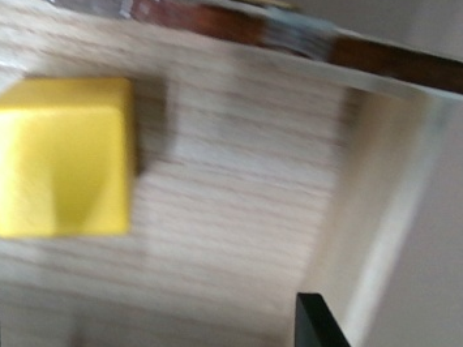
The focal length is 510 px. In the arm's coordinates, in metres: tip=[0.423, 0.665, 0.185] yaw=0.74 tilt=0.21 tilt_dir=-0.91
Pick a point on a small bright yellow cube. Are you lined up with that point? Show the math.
Small bright yellow cube: pixel (58, 137)
Spot straight below the gripper: (161, 202)
Gap right in the image ≈ -0.031 m
Gap up in the image ≈ 0.050 m
Image right, in the arm's axes = (cos(yaw), sin(yaw)) = (cos(0.74), sin(0.74)) = (0.738, 0.674)
Image up, in the arm's axes = (-sin(yaw), cos(yaw)) = (-0.674, 0.738)
Move = gap right × image right + gap up × image up = -0.031 × (0.738, 0.674) + 0.050 × (-0.674, 0.738) = (-0.057, 0.016) m
Target = tip + move = (0.423, 0.665) + (-0.057, 0.016) = (0.366, 0.681) m
Distance to move = √((-0.057)² + 0.016²) = 0.059 m
Lined up (within 0.02 m)? 0.059 ≥ 0.02, so no
